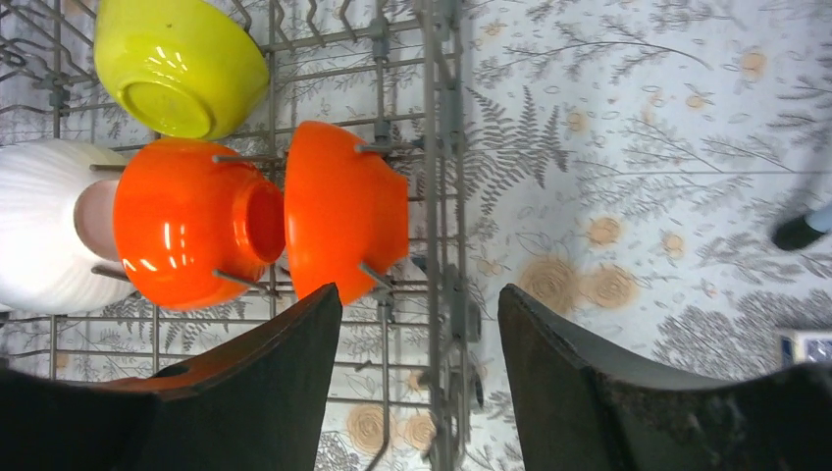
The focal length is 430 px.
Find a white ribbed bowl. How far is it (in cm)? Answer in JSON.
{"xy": [50, 285], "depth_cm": 24.1}
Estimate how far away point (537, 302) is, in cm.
11.9
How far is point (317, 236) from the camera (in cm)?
20.4
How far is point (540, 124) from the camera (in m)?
0.310
